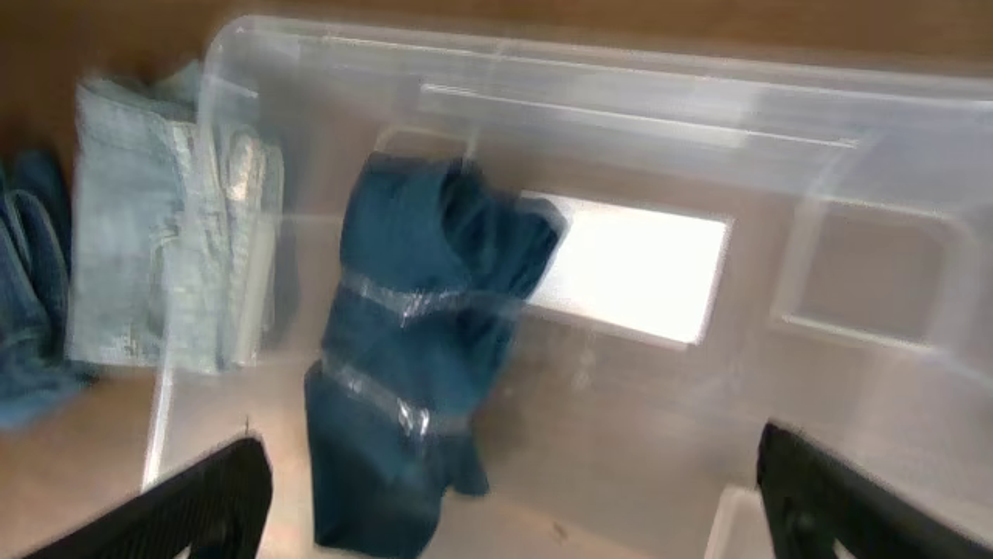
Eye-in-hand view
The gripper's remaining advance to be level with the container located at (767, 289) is 7 in.
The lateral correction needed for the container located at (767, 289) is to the right.
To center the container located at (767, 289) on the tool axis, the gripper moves 6 in right and 2 in down.
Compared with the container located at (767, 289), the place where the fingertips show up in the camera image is lower.
